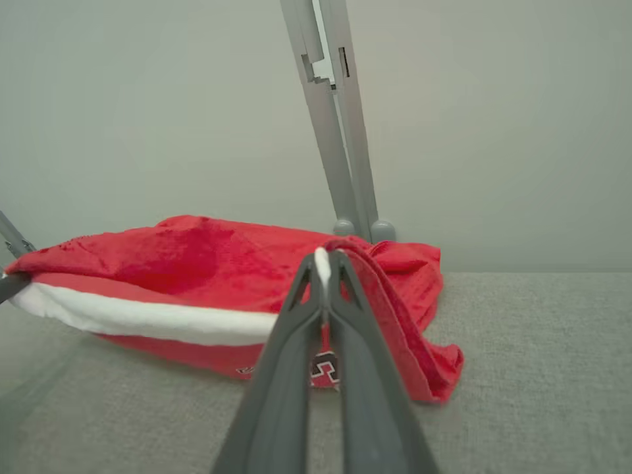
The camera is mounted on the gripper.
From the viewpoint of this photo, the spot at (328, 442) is 162 mm away.
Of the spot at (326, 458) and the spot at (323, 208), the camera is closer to the spot at (326, 458).
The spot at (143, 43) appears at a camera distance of 478 mm.
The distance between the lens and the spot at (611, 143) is 365 mm.
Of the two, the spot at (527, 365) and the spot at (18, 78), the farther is the spot at (18, 78).
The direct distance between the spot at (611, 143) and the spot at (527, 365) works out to 347 mm.
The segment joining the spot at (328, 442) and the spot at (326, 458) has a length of 7 mm.
